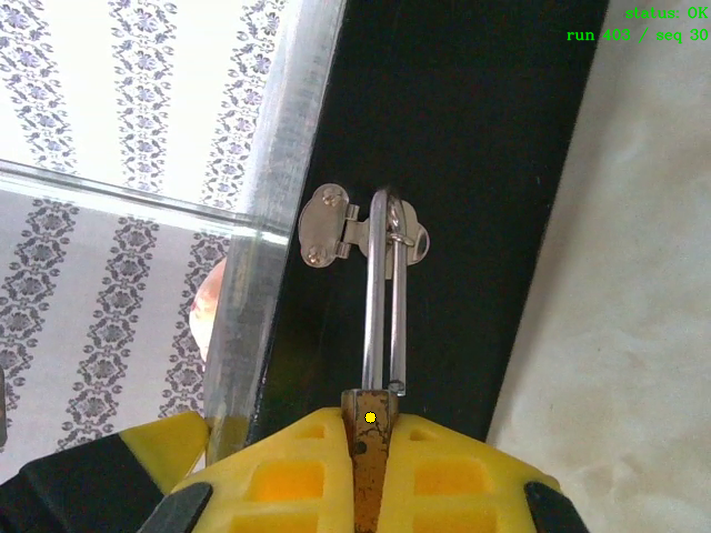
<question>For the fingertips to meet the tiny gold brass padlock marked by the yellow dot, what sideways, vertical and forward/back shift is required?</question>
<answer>Right 0.2 centimetres, up 1.1 centimetres, back 0.6 centimetres.</answer>
